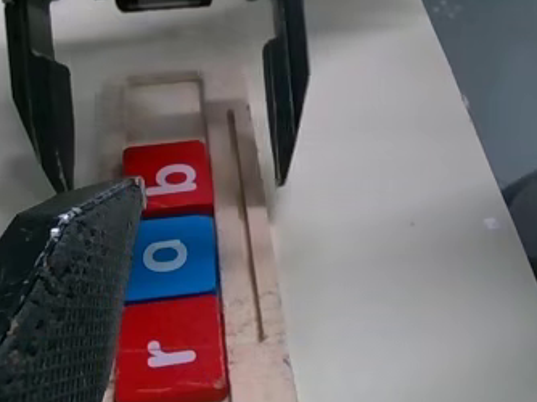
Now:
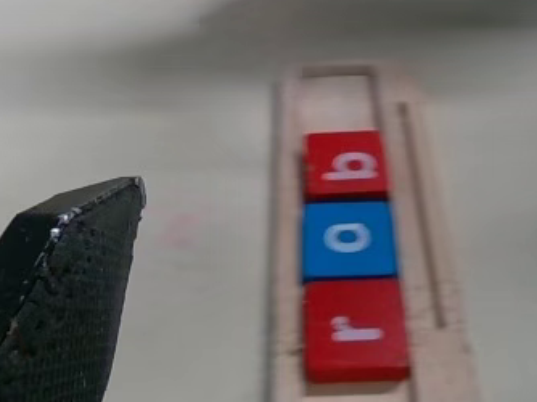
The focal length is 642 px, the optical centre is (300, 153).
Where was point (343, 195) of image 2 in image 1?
[163, 210]
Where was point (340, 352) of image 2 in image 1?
[153, 379]
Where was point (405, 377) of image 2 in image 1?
[225, 397]
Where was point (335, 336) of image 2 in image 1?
[149, 362]
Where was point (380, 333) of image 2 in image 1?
[196, 354]
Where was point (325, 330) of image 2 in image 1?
[139, 357]
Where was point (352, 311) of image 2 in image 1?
[168, 333]
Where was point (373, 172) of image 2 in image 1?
[194, 184]
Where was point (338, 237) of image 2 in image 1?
[156, 255]
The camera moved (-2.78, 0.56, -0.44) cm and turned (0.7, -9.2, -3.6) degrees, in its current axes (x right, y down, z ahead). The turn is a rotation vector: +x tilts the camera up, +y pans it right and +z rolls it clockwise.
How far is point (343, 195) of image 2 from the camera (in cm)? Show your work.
Match in image 1: (163, 210)
Lens distortion: small
Corrected for the turn = (163, 210) rotated by (-0.7, 9.2, 3.6) degrees = (264, 211)
Parallax in x = 264 - 343 = -79 px
Pixels from centre = 264 - 300 = -36 px
Depth = (focal length · move right - pixels from centre · move ahead) / parallax = (642 · (-2.78) - (-36) · (-0.44)) / (-79) = (-1784.76 - 15.84) / (-79) = -1800.6 / (-79) = 22.8 cm
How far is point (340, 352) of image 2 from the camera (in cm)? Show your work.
Match in image 1: (153, 379)
Lens distortion: small
Corrected for the turn = (153, 379) rotated by (-0.7, 9.2, 3.6) degrees = (244, 376)
Parallax in x = 244 - 340 = -96 px
Pixels from centre = 244 - 300 = -56 px
Depth = (focal length · move right - pixels from centre · move ahead) / parallax = (642 · (-2.78) - (-56) · (-0.44)) / (-96) = (-1784.76 - 24.64) / (-96) = -1809.4 / (-96) = 18.8 cm
